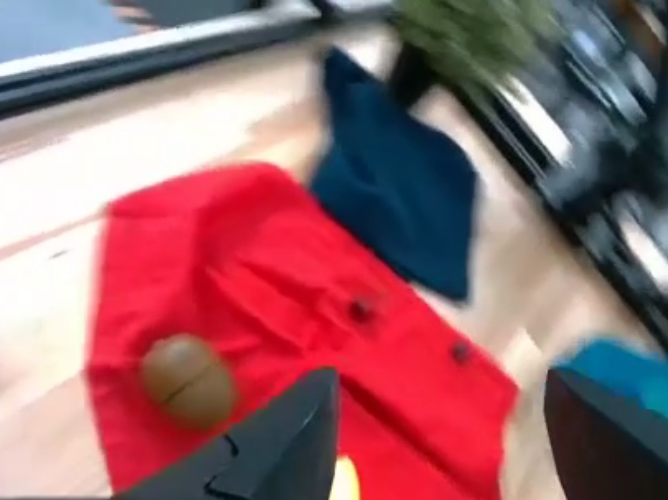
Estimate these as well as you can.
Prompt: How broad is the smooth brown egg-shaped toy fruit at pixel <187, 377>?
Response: approximately 1.8 in

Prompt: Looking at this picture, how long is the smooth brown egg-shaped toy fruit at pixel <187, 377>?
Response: approximately 2.6 in

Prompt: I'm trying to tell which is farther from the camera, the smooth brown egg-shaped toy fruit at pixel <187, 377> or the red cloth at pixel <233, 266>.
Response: the red cloth

